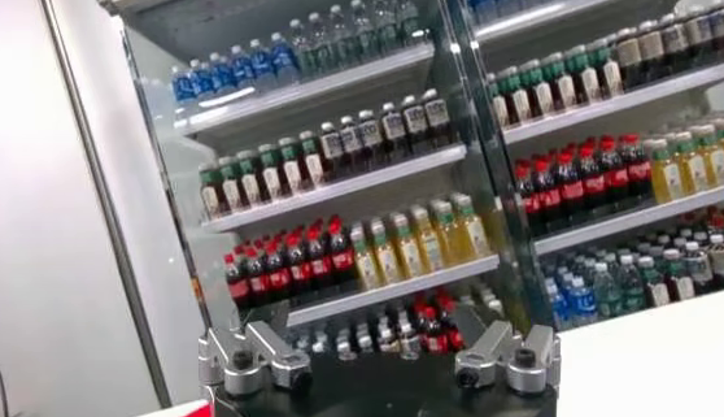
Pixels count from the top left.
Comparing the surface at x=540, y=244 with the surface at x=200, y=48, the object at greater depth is the surface at x=200, y=48.
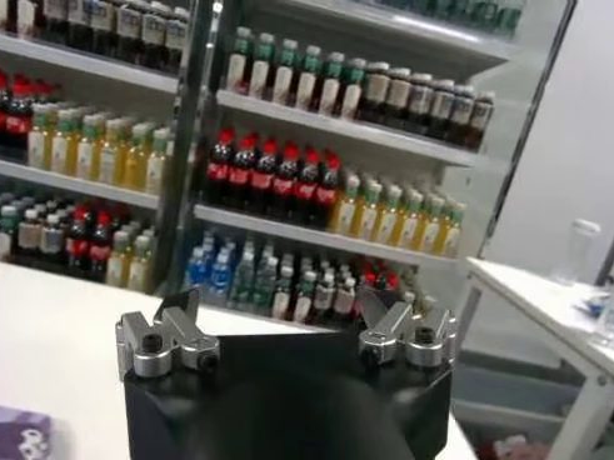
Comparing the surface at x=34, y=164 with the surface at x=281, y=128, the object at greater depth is the surface at x=281, y=128.
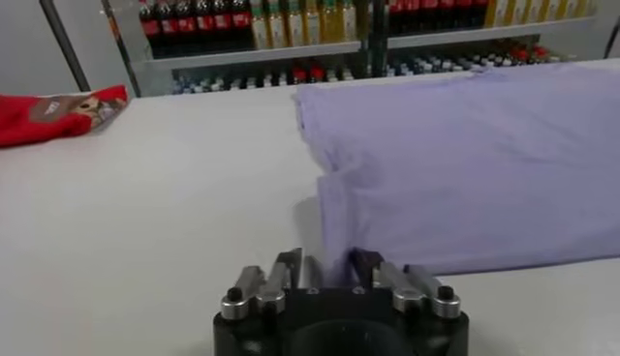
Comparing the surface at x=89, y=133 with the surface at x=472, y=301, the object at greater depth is the surface at x=89, y=133.
